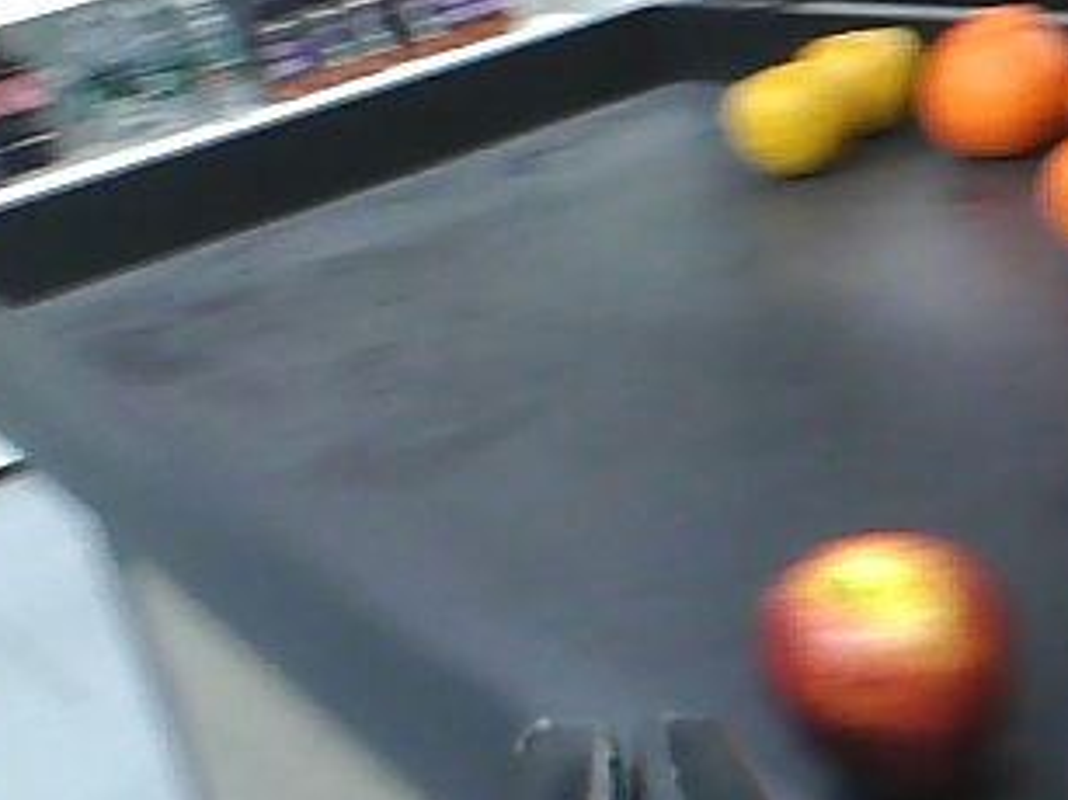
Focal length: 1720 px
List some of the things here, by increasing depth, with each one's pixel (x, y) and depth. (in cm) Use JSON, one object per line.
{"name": "yellow lemon", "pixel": [791, 120], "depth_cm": 119.3}
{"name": "yellow lemon", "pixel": [874, 67], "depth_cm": 124.1}

